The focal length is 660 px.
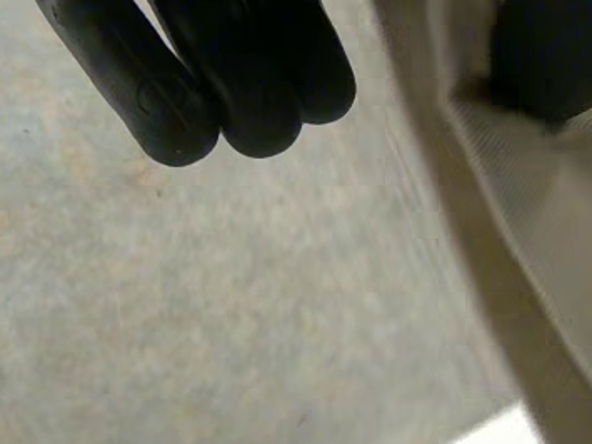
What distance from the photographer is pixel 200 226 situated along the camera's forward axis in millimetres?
685

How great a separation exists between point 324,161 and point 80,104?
25.4cm

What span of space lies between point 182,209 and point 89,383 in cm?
19.7

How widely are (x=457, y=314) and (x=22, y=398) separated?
18.00 inches

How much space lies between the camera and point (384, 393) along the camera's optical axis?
719mm

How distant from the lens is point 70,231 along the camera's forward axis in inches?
26.44

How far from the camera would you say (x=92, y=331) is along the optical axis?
0.682 m

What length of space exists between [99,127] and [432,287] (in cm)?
38.9

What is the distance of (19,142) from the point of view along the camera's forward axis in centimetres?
66.0

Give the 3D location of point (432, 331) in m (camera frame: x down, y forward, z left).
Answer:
(0.119, 0.721, -0.150)

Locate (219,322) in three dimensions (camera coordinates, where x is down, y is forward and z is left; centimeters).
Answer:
(10.3, 69.4, 7.8)

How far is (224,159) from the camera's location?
683mm

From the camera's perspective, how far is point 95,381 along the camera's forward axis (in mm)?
687

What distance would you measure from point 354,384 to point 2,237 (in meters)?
0.389

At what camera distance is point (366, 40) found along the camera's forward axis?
0.693m

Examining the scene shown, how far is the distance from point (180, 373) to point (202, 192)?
0.611 ft

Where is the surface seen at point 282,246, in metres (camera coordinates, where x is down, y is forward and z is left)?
(0.024, 0.694, 0.013)

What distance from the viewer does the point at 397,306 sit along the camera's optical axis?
0.714m
